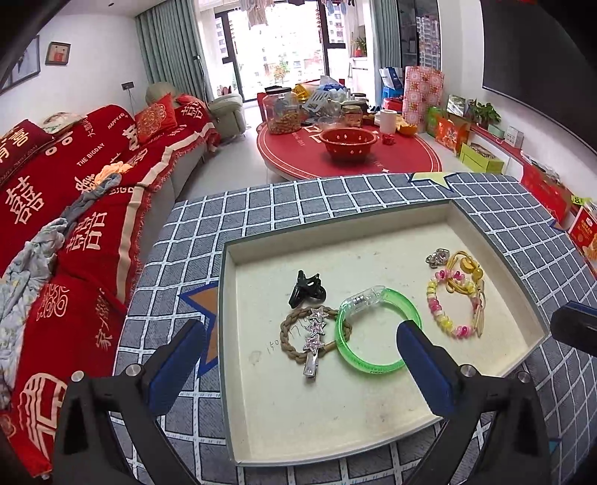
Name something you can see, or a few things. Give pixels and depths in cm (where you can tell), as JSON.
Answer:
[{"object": "round red mat", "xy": [299, 157], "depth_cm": 71.7}, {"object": "cream tray", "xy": [496, 358]}, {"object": "bright window", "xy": [276, 41]}, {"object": "pink-yellow bead bracelet", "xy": [444, 306]}, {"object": "braided brown hair tie", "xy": [295, 336]}, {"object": "white roll", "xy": [388, 120], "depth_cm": 79.8}]

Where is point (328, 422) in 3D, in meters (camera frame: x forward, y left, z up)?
(0.138, -0.021, -0.125)

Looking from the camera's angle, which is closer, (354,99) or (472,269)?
(472,269)

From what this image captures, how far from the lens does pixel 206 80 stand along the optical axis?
2.158 metres

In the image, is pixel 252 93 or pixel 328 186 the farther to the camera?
pixel 252 93

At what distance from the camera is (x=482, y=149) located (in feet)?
4.419

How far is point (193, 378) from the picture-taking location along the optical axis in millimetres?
172

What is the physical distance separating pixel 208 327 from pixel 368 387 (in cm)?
15.8

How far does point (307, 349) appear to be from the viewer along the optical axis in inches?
6.87

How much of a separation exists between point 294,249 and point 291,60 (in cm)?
452.5

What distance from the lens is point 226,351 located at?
167 mm

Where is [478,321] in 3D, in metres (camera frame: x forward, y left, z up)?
(0.165, -0.168, -0.063)

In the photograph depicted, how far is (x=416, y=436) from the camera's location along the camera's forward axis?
0.119 metres

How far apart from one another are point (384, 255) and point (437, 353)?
174 mm

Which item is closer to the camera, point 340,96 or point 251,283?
point 251,283

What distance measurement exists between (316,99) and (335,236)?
1.029 metres

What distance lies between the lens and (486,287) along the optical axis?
0.194 m

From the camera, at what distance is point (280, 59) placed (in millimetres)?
3035
